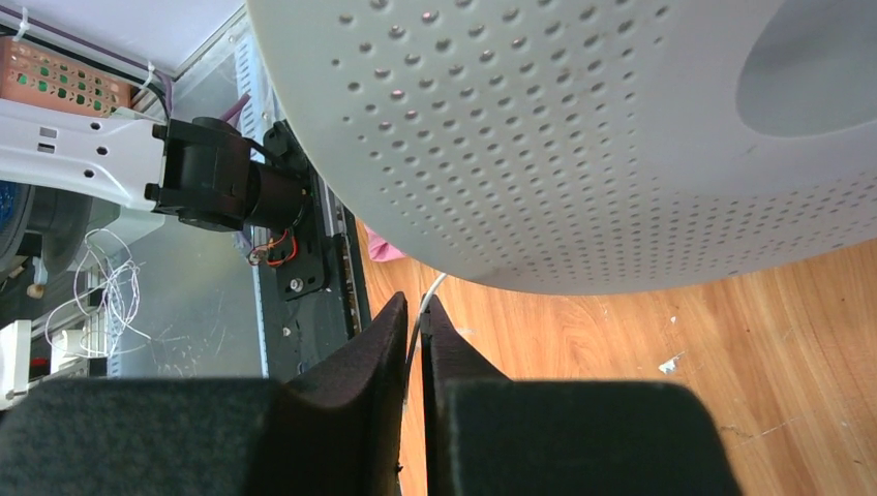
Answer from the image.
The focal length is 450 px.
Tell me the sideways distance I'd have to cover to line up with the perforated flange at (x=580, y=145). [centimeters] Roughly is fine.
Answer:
right by 3
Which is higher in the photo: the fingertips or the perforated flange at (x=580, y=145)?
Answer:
the perforated flange at (x=580, y=145)
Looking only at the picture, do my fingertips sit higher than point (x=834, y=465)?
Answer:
yes
